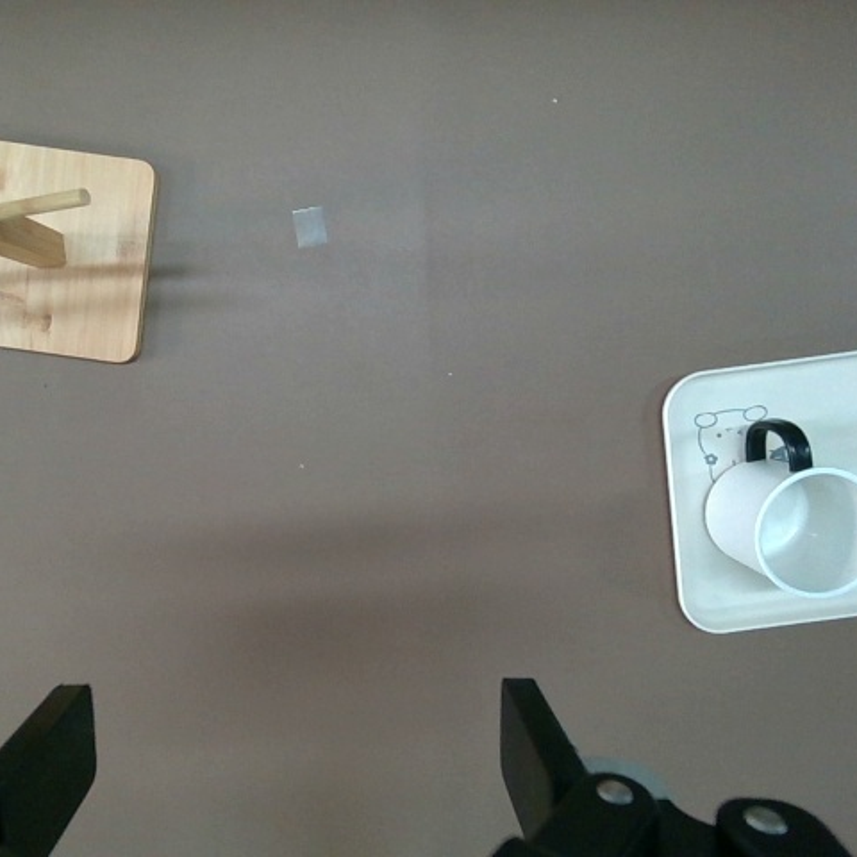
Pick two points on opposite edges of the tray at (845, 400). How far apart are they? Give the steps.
Physical span: about 21.9 cm
Opposite edges: (782, 361), (810, 620)
Span in the image = sqrt((810 - 782)^2 + (620 - 361)^2) = 261 px
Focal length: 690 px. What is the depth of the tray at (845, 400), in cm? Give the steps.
Distance = focal length * physical span / span in the image = 690 * 21.9 / 261 = 57.9 cm
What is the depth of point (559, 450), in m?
0.57
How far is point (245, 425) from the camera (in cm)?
56.6
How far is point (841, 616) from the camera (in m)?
0.58
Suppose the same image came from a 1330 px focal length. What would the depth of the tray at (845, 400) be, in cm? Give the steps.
Distance = focal length * physical span / span in the image = 1330 * 21.9 / 261 = 111.6 cm
